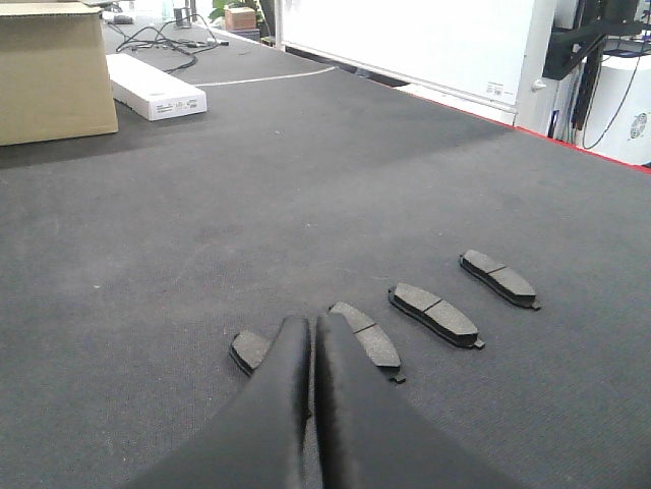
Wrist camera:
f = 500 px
Could you estimate how far pixel 425,56 is from the camera?
4.4 feet.
distance from pixel 425,56 to pixel 402,55?
0.3 feet.
Of pixel 133,39 and pixel 98,77, which sits deeper in the scene?
Pixel 133,39.
How far away from the viewer does pixel 121,383 sit?
1.4 feet.
Tell me by how much pixel 402,55 is farther from the camera than pixel 505,395.
3.2 feet.
what depth is pixel 240,89 at
4.6 feet.
